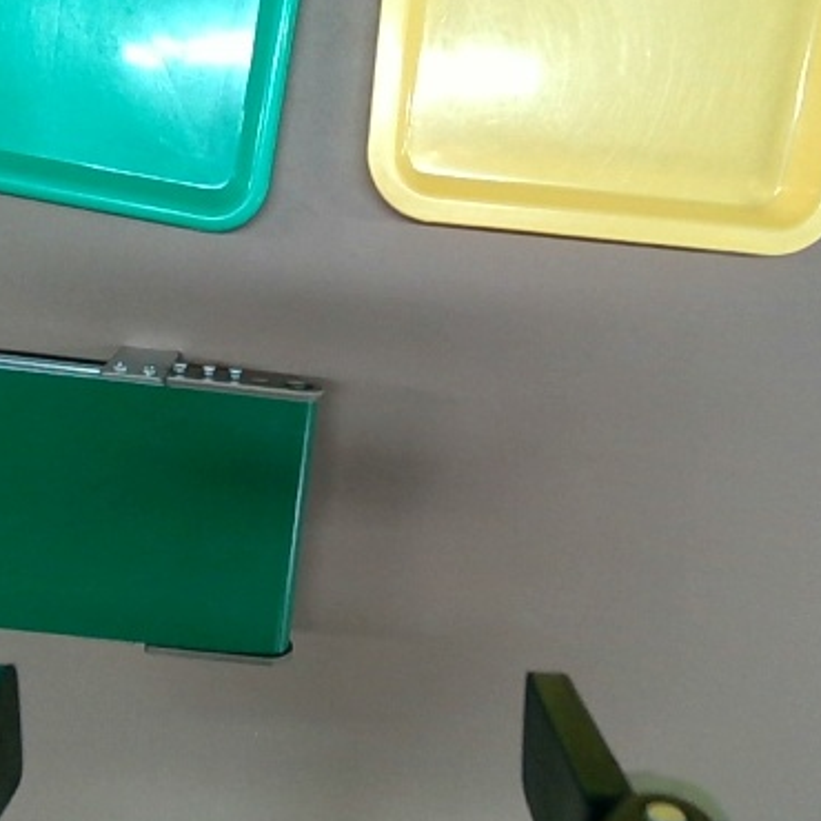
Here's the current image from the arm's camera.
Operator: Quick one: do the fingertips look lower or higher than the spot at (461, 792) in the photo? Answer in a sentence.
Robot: In the photo, the fingertips appear higher than the spot at (461, 792).
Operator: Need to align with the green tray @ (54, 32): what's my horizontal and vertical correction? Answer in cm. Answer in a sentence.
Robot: The in-plane displacement between the gripper axis and the green tray @ (54, 32) amounts to 13.9 cm to the left and 21.3 cm up.
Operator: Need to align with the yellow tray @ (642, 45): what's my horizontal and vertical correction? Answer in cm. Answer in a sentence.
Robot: The in-plane displacement between the gripper axis and the yellow tray @ (642, 45) amounts to 18.2 cm to the right and 20.7 cm up.
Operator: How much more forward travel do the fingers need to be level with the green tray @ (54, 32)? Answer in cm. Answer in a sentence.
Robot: Measured along the approach axis, the fingertips are short of the green tray @ (54, 32) by 32.7 cm.
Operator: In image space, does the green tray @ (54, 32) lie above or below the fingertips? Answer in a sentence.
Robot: The green tray @ (54, 32) appears above the fingertips in the 2D image.
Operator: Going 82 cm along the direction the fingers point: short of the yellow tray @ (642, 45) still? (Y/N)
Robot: N.
